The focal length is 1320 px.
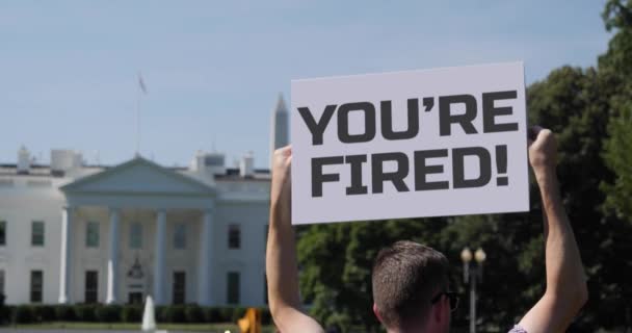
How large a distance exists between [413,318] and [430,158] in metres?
0.73

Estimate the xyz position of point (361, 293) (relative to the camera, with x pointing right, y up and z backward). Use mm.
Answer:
(1710, -4815, -49906)

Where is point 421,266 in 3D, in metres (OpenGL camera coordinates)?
(0.24, -0.23, -3.05)

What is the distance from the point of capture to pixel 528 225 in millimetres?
46188

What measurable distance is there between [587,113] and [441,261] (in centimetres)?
4138

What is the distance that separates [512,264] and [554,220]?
141ft

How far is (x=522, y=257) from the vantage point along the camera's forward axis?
148 feet

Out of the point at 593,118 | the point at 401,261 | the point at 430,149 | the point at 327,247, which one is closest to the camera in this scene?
the point at 401,261

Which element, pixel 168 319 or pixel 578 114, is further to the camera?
pixel 168 319

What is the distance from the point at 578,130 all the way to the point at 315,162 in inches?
1591

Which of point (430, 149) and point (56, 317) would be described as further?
point (56, 317)

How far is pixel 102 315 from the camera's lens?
7606 cm

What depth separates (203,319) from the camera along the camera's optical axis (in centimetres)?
7906

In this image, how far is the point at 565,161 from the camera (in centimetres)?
4347

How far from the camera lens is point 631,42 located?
30766 mm

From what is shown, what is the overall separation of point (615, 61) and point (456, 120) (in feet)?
95.8

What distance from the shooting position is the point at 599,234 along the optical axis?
44219 millimetres

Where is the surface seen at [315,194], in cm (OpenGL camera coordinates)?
(0, -8, -375)

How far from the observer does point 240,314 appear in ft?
250

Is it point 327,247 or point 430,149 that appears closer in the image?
point 430,149

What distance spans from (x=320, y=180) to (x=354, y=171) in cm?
10

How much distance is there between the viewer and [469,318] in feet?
159

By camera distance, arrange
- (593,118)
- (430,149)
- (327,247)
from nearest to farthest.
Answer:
(430,149) < (593,118) < (327,247)
